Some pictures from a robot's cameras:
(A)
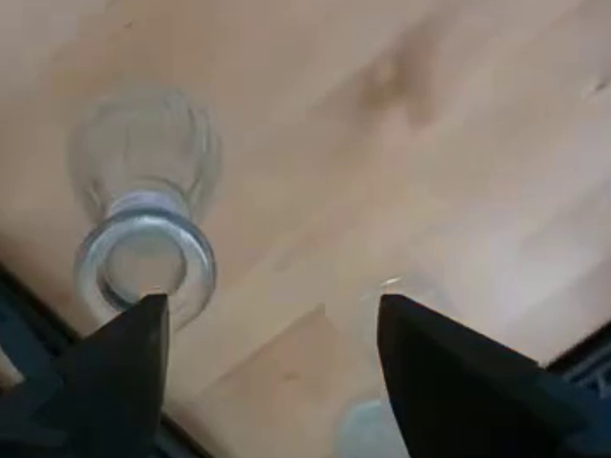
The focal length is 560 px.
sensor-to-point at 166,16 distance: 24.3 centimetres.
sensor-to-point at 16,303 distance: 25.5 centimetres.
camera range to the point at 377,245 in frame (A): 32.1 centimetres.
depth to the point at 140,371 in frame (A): 7.9 centimetres.
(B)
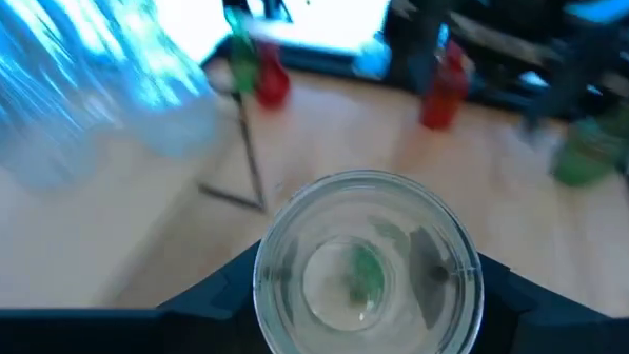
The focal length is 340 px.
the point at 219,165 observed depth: 49.5 centimetres.
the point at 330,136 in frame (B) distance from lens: 53.6 centimetres.
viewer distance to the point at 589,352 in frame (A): 39.1 centimetres.
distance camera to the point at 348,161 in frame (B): 50.1 centimetres.
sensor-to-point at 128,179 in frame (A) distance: 26.7 centimetres.
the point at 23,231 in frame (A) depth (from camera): 26.2 centimetres.
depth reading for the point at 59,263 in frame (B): 39.1 centimetres.
